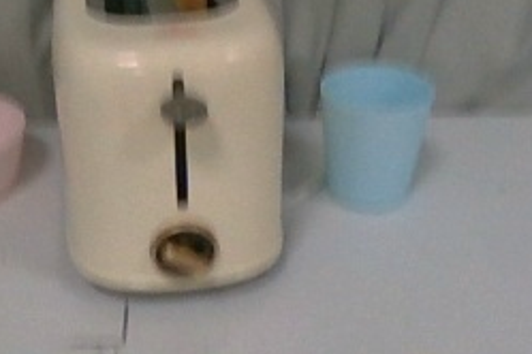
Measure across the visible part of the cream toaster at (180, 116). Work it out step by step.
Real span ≈ 12.4 cm
Opposite edges: (58, 116), (283, 116)
Span in the image = 283 - 58 = 225 px
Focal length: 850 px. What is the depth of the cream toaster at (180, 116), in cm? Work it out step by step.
Distance from the camera = focal length * real span / span in the image = 850 * 12.4 / 225 = 46.8 cm
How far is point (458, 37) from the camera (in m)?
0.659
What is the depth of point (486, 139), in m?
0.673
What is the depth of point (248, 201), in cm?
48.1
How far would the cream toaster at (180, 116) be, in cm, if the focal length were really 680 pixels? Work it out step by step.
Distance from the camera = focal length * real span / span in the image = 680 * 12.4 / 225 = 37.5 cm
